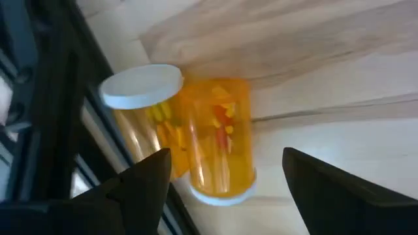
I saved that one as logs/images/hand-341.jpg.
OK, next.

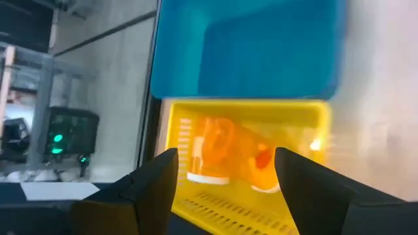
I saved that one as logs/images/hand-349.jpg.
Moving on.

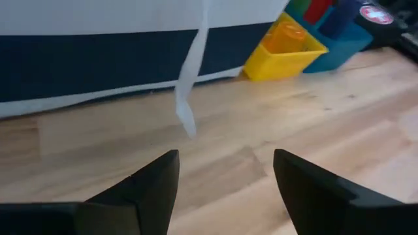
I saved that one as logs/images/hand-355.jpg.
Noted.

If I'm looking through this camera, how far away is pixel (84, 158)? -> 18.0 cm
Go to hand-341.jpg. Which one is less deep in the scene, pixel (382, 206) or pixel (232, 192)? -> pixel (382, 206)
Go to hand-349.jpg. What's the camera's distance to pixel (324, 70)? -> 18.0 cm
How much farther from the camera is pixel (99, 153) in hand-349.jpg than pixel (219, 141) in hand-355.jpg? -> 199.0 cm
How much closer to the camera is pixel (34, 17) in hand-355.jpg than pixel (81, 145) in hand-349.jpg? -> 210.6 cm
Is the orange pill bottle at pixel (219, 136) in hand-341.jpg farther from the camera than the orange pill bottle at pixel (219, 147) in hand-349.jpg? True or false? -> false
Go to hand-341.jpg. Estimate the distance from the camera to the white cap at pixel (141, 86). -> 12.3 cm
